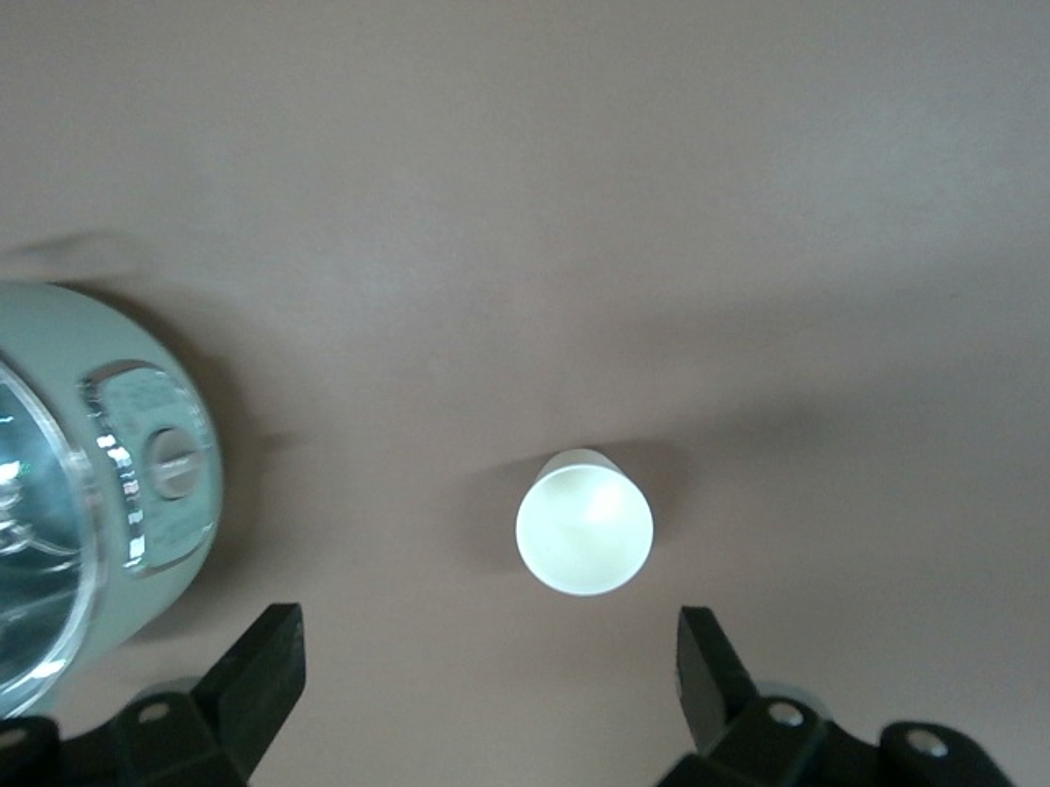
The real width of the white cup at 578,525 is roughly 7.6 cm.
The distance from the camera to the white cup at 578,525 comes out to 35.9 cm.
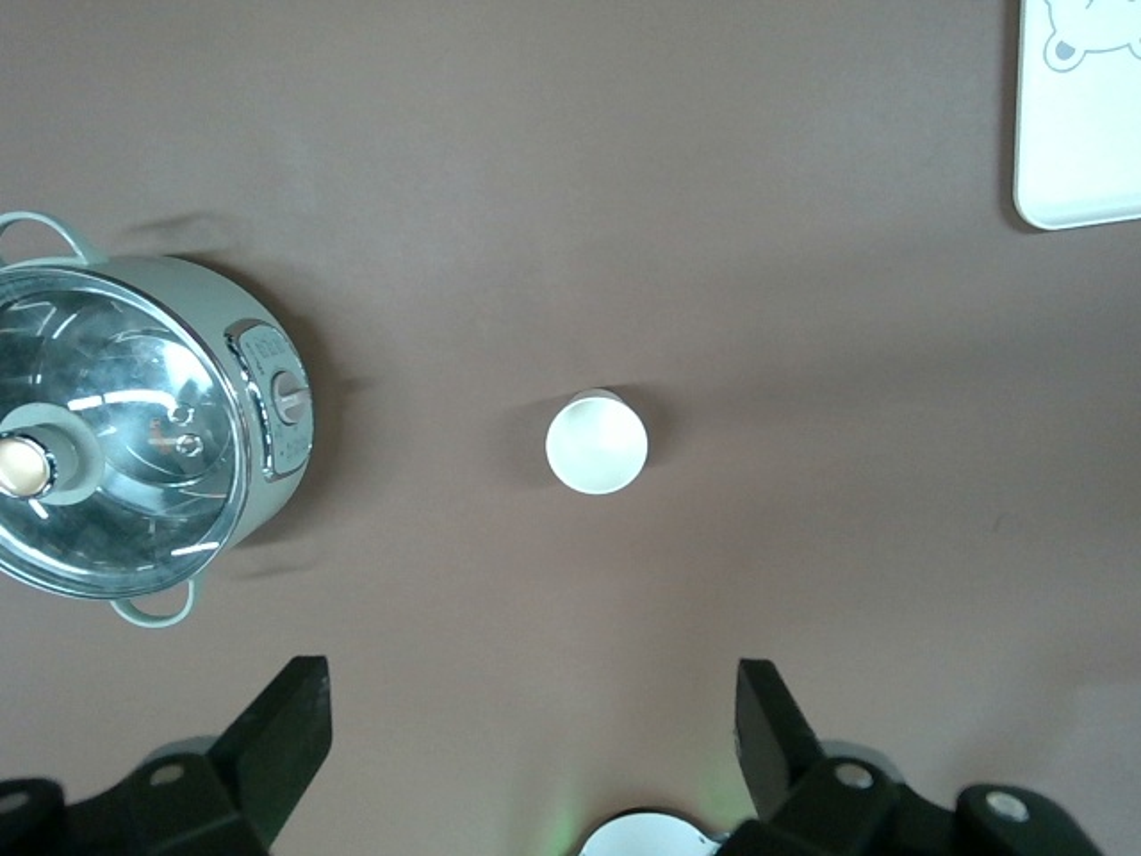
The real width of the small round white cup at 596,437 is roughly 7.5 cm.
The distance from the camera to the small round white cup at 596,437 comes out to 52.4 cm.
